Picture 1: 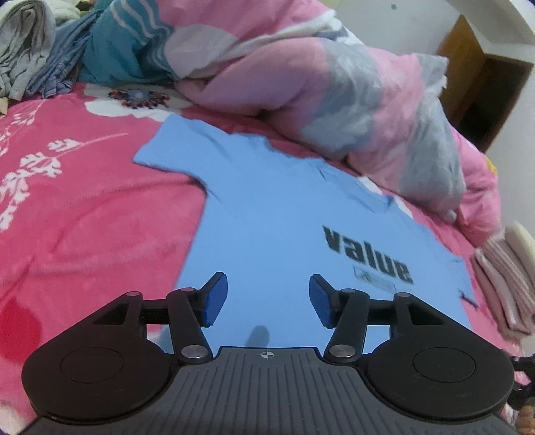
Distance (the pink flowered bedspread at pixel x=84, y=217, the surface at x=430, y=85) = 29 inches
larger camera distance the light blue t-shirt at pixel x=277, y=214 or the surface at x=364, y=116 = The surface at x=364, y=116
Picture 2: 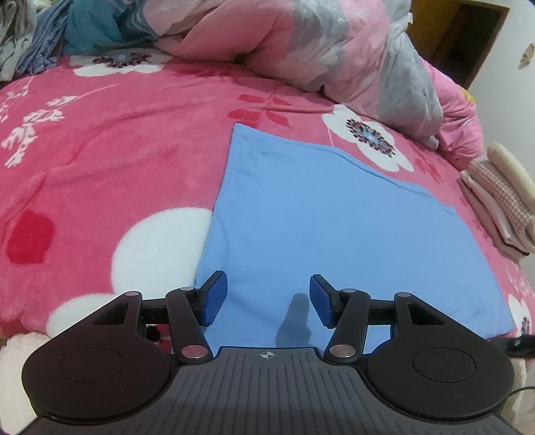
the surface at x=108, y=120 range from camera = 9 inches
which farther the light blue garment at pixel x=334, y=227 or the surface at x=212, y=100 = The surface at x=212, y=100
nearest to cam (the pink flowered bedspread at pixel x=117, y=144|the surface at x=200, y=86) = The pink flowered bedspread at pixel x=117, y=144
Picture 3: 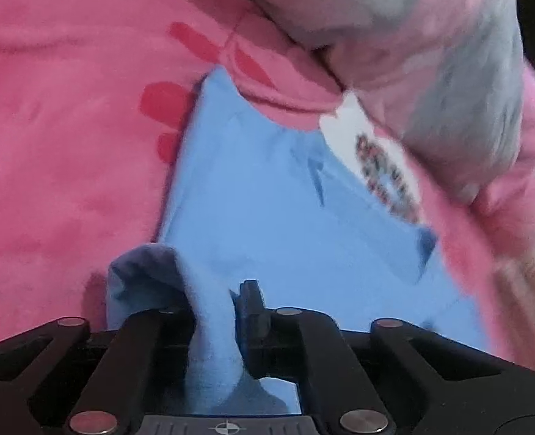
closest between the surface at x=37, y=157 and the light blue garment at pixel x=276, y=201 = The surface at x=37, y=157
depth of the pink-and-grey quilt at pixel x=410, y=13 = 16 inches
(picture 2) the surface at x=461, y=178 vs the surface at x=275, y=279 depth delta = 17 inches
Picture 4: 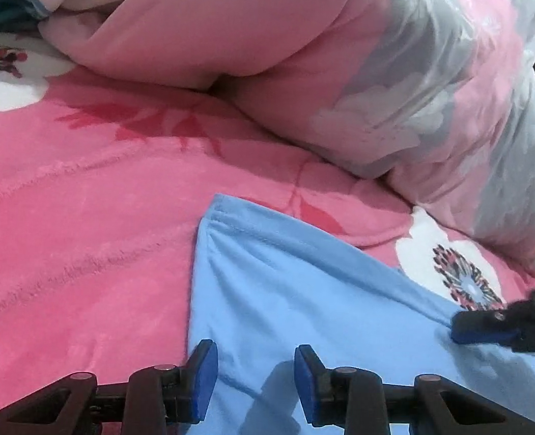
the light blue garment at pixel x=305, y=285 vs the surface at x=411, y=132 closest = The light blue garment at pixel x=305, y=285
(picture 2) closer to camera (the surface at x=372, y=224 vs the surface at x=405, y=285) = The surface at x=405, y=285
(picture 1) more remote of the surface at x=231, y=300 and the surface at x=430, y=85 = The surface at x=430, y=85
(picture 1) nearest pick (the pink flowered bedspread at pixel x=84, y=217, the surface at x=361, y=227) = The pink flowered bedspread at pixel x=84, y=217
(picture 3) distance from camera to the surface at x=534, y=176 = 32 inches
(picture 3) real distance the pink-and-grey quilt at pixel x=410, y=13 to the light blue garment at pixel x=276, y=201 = 11 inches
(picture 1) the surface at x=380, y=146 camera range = 19 inches
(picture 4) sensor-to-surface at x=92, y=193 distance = 8 inches
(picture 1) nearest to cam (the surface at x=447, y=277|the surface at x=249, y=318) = The surface at x=249, y=318
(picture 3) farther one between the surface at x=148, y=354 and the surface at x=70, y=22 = The surface at x=70, y=22
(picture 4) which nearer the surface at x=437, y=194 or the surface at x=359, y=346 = The surface at x=359, y=346
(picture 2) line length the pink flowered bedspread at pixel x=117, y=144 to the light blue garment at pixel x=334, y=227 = 9 inches
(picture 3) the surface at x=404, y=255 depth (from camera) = 15 inches
